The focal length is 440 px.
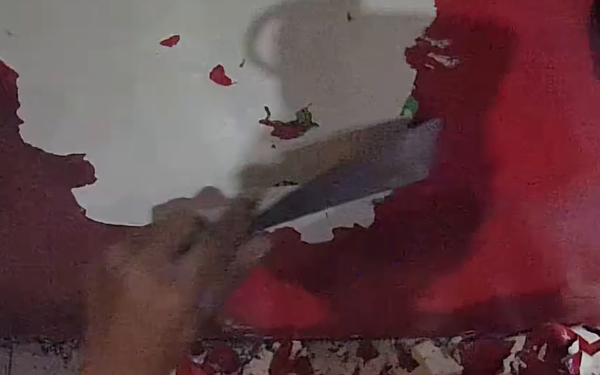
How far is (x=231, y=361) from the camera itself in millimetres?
722

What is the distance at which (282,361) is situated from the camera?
28.03 inches

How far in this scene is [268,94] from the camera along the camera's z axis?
0.231 metres

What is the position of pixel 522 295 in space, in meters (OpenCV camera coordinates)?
(0.391, 0.178, 0.686)

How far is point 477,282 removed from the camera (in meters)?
0.701

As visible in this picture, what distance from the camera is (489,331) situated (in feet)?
2.234

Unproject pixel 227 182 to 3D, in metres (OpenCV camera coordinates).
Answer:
(-0.049, -0.005, 0.299)

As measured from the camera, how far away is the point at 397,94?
0.738 ft

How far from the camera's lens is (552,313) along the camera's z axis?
0.667 m

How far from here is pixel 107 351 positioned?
0.213 meters

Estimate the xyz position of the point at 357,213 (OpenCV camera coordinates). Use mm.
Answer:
(45, 20, 343)

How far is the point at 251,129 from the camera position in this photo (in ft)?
0.837
